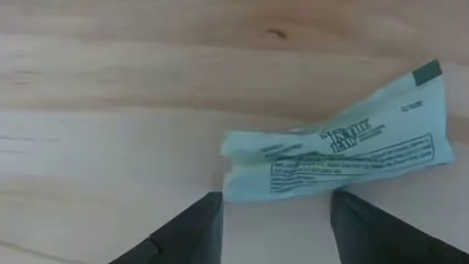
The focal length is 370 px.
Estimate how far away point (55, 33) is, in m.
0.09
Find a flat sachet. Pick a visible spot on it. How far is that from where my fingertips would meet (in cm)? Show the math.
Where the fingertips would meet: at (279, 205), depth ≈ 10.9 cm
Flat sachet: at (340, 151), depth ≈ 9.3 cm
Ahead = object depth - fingertip depth = 9.3 - 10.9 = -1.6 cm
Right of the fingertips ≈ 1.4 cm
Down from the fingertips ≈ -1.6 cm
Straight-line distance = √(ahead² + right² + down²) = √((-1.6)² + 1.4² + (-1.6)²) = 2.7 cm
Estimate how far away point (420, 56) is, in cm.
8.6
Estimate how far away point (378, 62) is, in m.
0.09
